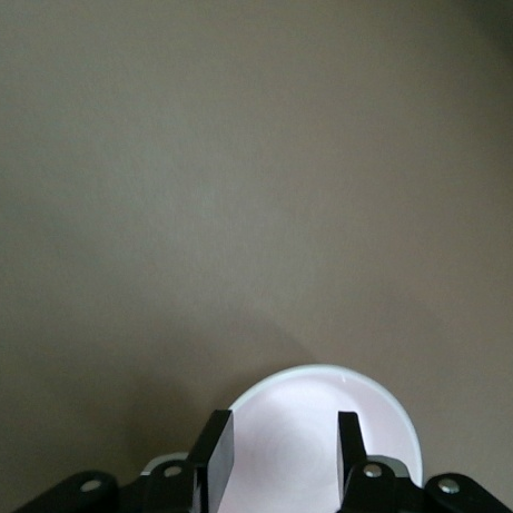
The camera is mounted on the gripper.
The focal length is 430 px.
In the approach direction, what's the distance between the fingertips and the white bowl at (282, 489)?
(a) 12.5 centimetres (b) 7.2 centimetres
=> b
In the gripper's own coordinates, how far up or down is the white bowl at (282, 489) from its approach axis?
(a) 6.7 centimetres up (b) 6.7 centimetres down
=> b
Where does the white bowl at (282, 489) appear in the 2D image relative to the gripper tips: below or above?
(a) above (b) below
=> b
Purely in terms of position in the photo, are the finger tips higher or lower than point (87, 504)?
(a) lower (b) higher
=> b
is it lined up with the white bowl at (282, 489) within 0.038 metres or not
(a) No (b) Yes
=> a
